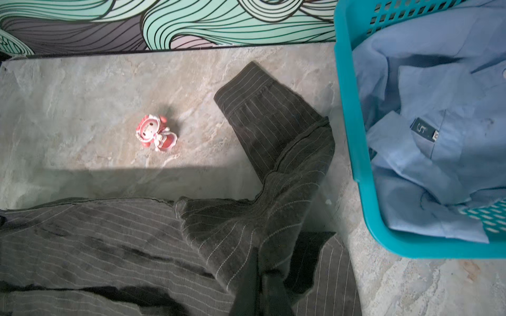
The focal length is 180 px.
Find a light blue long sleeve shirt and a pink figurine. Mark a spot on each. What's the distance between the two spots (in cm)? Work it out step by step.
Light blue long sleeve shirt: at (438, 109), depth ≈ 20.7 cm
Pink figurine: at (156, 132), depth ≈ 29.4 cm
Gap across the image ≈ 38.0 cm
Depth gap = 29.4 − 20.7 = 8.7 cm
Straight-line distance = √(gap across the image² + depth gap²) = √(38.0² + 8.7²) = 39.0 cm
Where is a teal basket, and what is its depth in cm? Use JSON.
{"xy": [348, 109], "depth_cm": 17.6}
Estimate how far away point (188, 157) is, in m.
0.31
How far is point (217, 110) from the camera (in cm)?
31.6
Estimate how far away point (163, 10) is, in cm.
31.0
